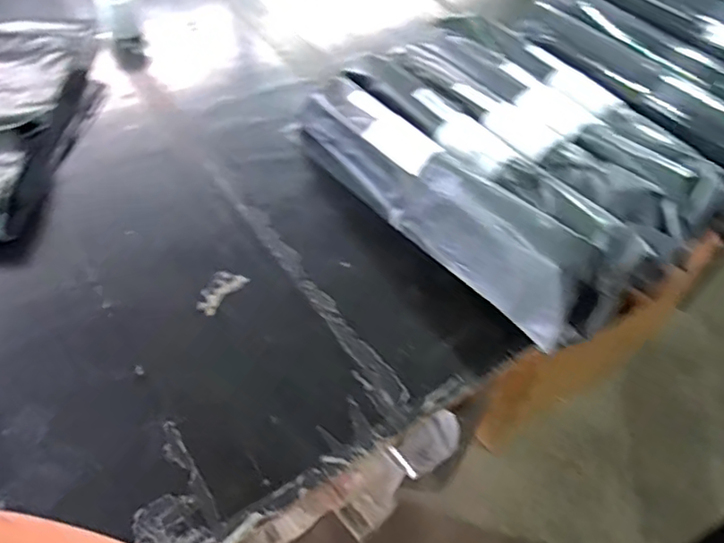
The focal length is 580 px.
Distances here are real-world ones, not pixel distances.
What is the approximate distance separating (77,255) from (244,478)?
1.198 feet

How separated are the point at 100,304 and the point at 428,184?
0.424 m

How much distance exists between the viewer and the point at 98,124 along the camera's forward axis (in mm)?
883

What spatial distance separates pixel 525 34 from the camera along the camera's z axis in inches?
40.79

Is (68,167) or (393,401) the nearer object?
(393,401)

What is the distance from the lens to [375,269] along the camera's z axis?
2.405 ft

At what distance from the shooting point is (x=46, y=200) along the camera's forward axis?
0.775m

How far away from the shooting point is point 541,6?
111.5cm

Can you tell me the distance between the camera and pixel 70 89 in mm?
911

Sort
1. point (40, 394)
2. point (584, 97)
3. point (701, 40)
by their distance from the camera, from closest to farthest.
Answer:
point (40, 394), point (584, 97), point (701, 40)

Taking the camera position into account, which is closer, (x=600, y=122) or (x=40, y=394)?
(x=40, y=394)

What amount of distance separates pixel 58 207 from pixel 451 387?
55.4cm

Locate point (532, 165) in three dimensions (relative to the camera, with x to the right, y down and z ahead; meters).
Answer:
(0.222, -0.138, 0.762)

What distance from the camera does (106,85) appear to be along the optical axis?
3.086 feet

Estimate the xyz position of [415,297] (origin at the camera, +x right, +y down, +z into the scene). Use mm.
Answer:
(65, 32, 710)

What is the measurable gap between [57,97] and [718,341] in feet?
6.952

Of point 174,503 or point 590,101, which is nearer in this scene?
point 174,503

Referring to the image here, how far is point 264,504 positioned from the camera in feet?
1.793

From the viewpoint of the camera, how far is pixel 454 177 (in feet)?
2.376

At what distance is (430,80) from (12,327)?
64.9 cm

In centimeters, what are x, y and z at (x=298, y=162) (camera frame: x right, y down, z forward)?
(-9.3, -16.0, 85.5)

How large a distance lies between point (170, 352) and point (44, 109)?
1.586ft

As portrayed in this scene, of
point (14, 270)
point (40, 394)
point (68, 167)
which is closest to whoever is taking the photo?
point (40, 394)
